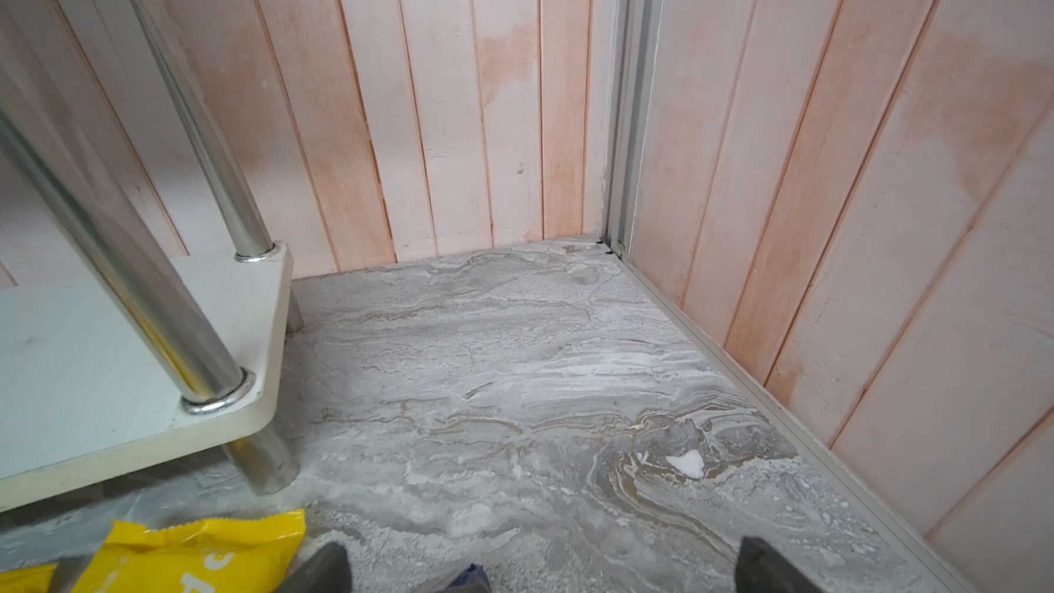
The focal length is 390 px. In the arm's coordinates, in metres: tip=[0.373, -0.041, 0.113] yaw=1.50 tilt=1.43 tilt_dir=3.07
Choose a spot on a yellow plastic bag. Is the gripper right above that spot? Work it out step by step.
Yellow plastic bag: pixel (166, 588)
Where the gripper would land: below the image
Error right in the image ≈ -0.160 m
Error up in the image ≈ 0.035 m
Image right, in the arm's axes = (cos(yaw), sin(yaw)) = (cos(1.50), sin(1.50)) = (0.071, 0.997)
Image up, in the arm's axes = (-sin(yaw), cos(yaw)) = (-0.997, 0.071)
Move = error right * image right + error up * image up = -0.160 * (0.071, 0.997) + 0.035 * (-0.997, 0.071) = (-0.046, -0.157) m
New position = tip + move = (0.373, -0.041) + (-0.046, -0.157) = (0.327, -0.198) m
Distance to move = sqrt((-0.046)^2 + (-0.157)^2) = 0.164 m
Lined up (within 0.02 m)? 0.164 >= 0.02, so no
